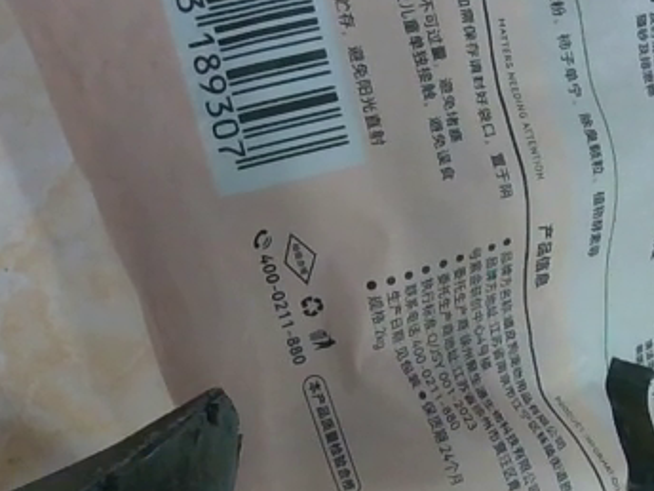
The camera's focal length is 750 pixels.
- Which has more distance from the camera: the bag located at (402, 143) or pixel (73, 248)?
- pixel (73, 248)
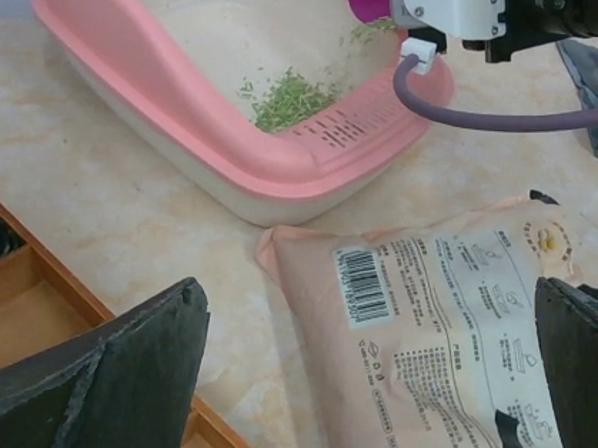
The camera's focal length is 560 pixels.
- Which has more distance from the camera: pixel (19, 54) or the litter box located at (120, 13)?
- pixel (19, 54)
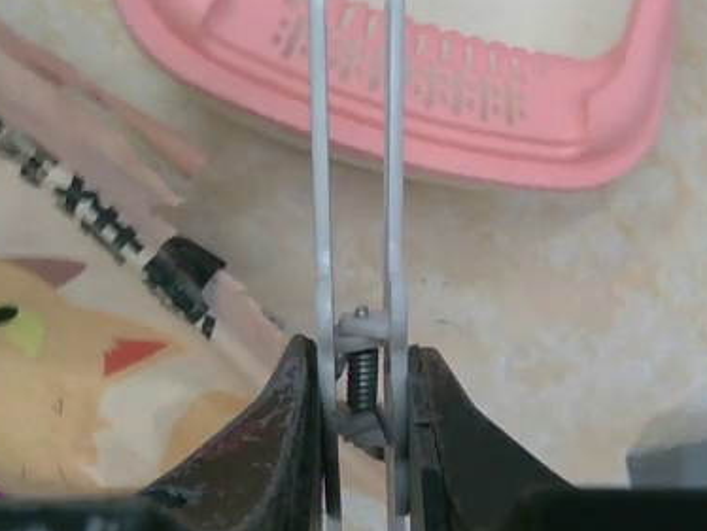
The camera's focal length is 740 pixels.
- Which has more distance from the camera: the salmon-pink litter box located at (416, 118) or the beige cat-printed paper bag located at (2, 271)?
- the salmon-pink litter box
